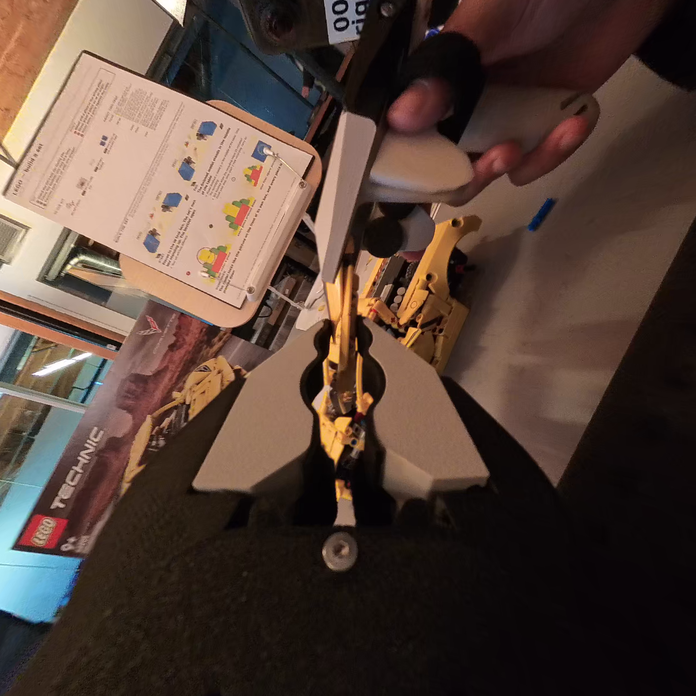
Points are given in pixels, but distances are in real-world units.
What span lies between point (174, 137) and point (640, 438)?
26.17 inches

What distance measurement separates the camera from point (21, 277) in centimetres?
291.9

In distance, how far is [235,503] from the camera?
60mm

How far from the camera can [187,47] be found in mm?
3335

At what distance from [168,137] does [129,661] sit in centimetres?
64.9

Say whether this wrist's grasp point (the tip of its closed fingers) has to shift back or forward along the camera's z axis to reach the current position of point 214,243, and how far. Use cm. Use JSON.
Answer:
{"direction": "forward", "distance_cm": 33.0}

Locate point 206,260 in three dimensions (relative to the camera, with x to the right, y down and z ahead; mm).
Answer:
(-234, -145, 482)

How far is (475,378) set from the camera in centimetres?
20.6

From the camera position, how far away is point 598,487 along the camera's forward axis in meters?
0.115

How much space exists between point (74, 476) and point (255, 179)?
1.731 ft

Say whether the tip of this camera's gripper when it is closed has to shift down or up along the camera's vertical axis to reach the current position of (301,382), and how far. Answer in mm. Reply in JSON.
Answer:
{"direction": "down", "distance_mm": 25}

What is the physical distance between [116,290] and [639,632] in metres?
4.667

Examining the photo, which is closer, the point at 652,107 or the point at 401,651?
the point at 401,651

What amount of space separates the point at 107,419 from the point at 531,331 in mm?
554

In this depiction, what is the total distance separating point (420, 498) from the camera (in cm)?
6.5

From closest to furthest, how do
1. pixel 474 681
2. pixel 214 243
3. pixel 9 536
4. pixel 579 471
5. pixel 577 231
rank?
1. pixel 474 681
2. pixel 579 471
3. pixel 577 231
4. pixel 214 243
5. pixel 9 536

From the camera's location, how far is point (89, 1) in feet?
8.886

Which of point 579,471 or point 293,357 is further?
point 579,471

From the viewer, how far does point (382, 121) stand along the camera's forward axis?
0.385 ft

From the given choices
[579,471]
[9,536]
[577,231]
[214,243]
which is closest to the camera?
[579,471]

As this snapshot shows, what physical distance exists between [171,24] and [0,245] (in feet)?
9.318

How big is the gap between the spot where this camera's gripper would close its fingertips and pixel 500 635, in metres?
0.126

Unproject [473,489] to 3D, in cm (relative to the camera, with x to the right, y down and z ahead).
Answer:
(2.7, 3.1, 6.4)

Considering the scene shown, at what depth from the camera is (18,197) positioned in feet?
1.592

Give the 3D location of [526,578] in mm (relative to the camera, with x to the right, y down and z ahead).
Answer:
(29, 37, 47)

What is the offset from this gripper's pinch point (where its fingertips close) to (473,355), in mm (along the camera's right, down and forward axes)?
(93, 20, 63)

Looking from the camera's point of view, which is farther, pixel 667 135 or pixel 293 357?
pixel 667 135
